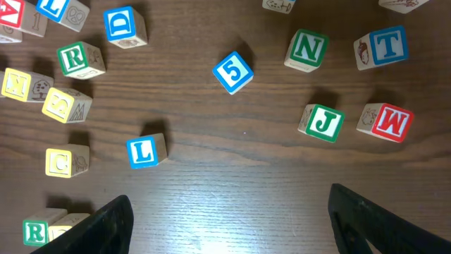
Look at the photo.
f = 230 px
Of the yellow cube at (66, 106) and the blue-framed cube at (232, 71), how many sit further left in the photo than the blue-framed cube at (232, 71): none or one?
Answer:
one
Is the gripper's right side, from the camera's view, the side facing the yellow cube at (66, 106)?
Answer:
no
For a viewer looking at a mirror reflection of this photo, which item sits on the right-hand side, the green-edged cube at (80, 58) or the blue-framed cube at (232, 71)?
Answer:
the green-edged cube
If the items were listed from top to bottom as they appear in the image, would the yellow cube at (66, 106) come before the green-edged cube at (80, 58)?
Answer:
no
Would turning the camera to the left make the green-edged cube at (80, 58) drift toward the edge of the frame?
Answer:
no
